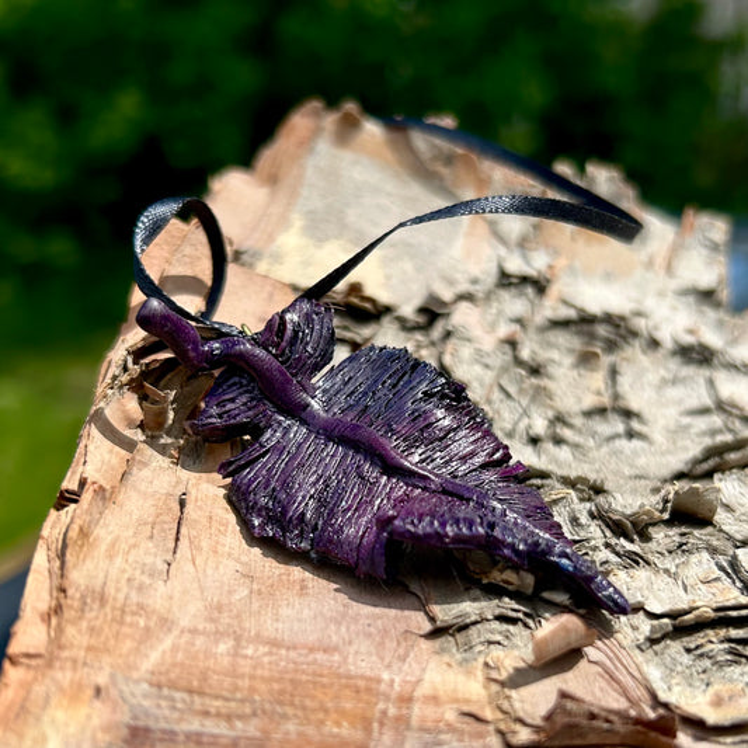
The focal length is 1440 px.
1. Between the purple feather pendant at [362, 428] and the black satin ribbon at [517, 206], which is further from where the shot was taken? Use a full sentence.
Comparing the black satin ribbon at [517, 206] with the purple feather pendant at [362, 428], the object at greater depth is the black satin ribbon.
2. Estimate, in the real 3D scene, the distance from the black satin ribbon at [517, 206] to the purple feather pendant at [362, 428]. Use mm. A rough figure will do. Use a full sentence.
The purple feather pendant at [362, 428] lies at a distance from the black satin ribbon at [517, 206] of about 51mm.
3. From end to end, how long is the purple feather pendant at [362, 428] (mm)? A rough figure will do. Use a full sentence.
The longest visible dimension of the purple feather pendant at [362, 428] is 77mm.
